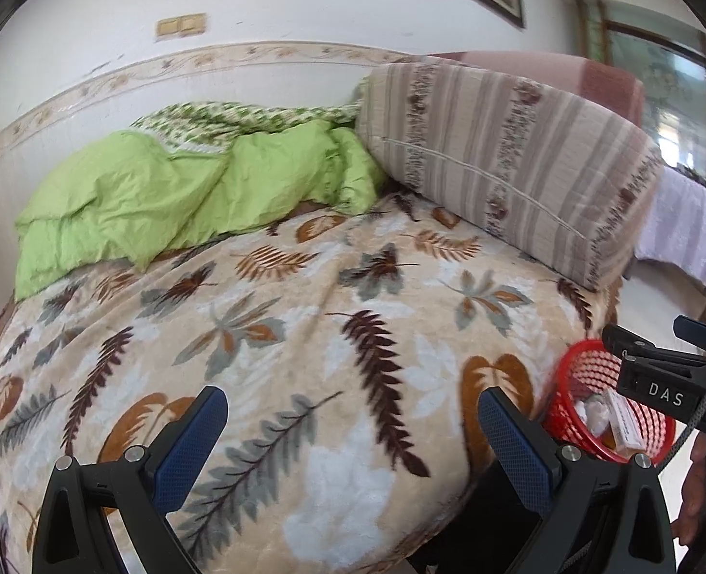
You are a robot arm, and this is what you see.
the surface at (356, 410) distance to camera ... 10.3 in.
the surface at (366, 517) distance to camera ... 7.2 in.
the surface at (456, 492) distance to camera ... 8.2 in.
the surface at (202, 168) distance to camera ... 24.2 in.
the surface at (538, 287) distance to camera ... 17.0 in.
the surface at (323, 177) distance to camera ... 30.9 in.
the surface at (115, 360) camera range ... 12.0 in.
